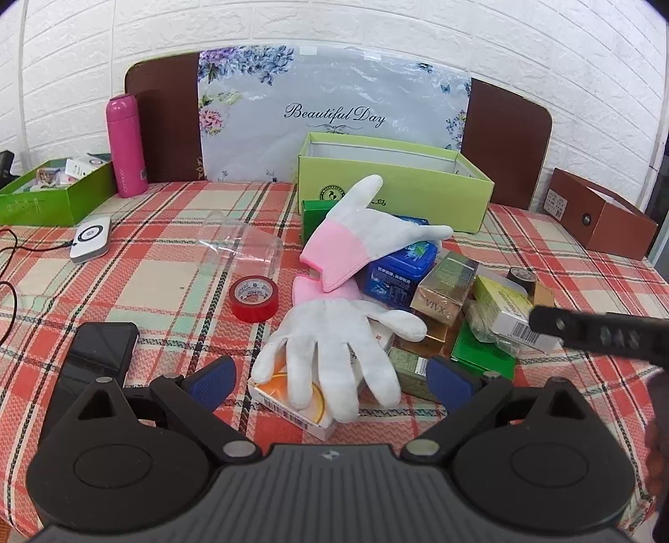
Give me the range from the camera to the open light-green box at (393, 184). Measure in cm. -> 39.5 cm.
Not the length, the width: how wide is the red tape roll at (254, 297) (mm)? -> 45 mm.
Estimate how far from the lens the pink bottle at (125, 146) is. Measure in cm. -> 42.6 cm.
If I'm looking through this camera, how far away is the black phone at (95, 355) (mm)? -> 208 mm.
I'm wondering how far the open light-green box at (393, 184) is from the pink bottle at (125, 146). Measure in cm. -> 46.4 cm.
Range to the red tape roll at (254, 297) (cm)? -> 27.7 cm.
